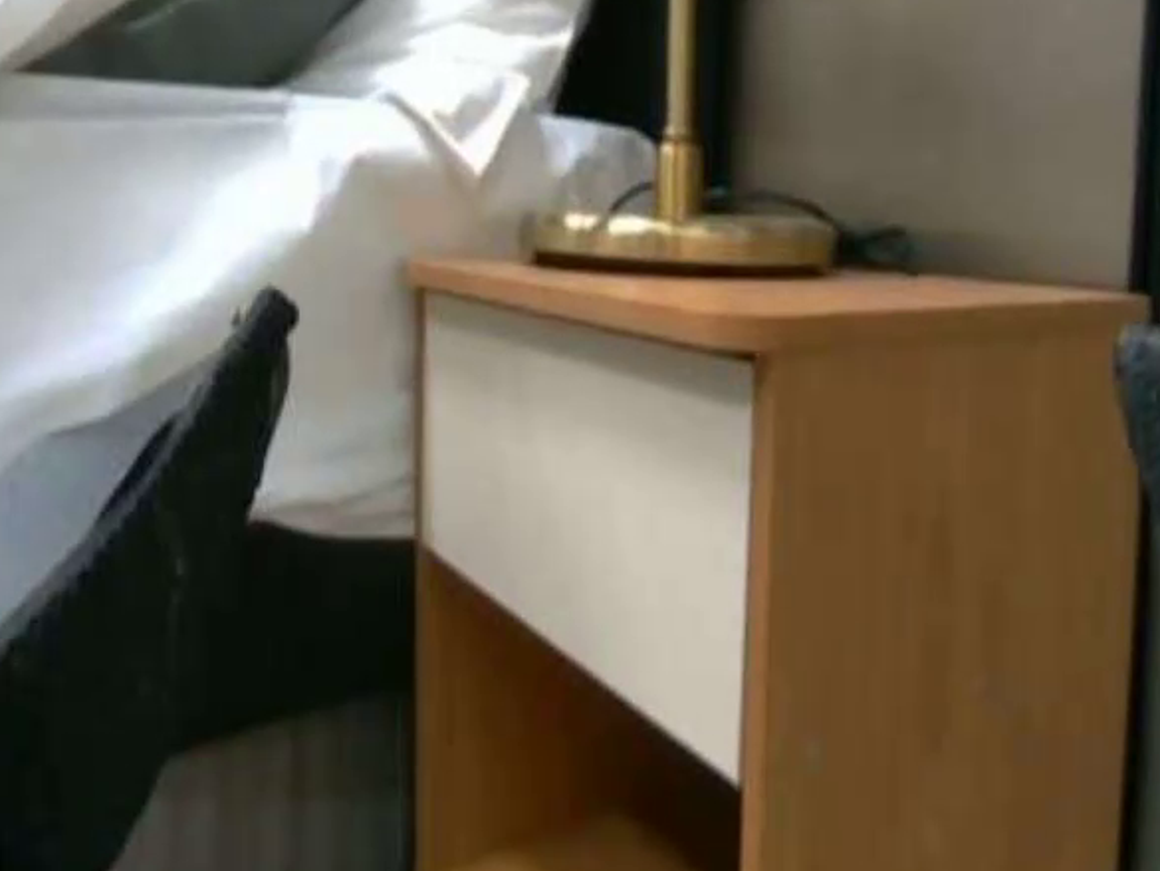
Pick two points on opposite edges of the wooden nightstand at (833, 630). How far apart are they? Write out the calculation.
True size ≈ 48.6 cm
Edge pixels: (419, 618), (1130, 639)
Apparent size = √((1130 - 419)² + (639 - 618)²) = 711 px
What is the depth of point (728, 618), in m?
0.43
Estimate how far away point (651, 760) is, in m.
0.87
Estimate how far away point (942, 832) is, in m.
0.50
